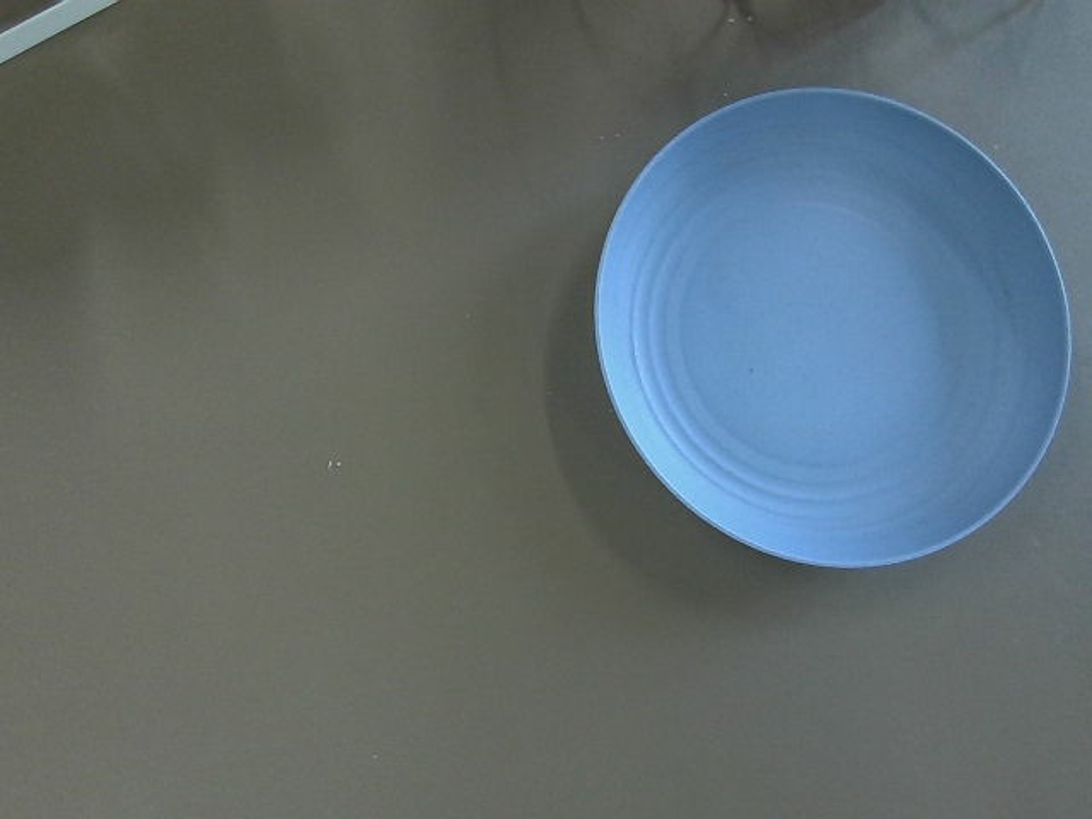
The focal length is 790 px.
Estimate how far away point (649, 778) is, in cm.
35.6
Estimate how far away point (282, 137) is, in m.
0.383
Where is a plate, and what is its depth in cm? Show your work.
Position in the image: (835, 326)
Endpoints: (659, 153), (1008, 503)
Span in the image = sqrt((1008 - 659)^2 + (503 - 153)^2) = 494 px
Actual span: about 22.7 cm
Depth = focal length * actual span / span in the image = 790 * 22.7 / 494 = 36.3 cm
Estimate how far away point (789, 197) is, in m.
0.397
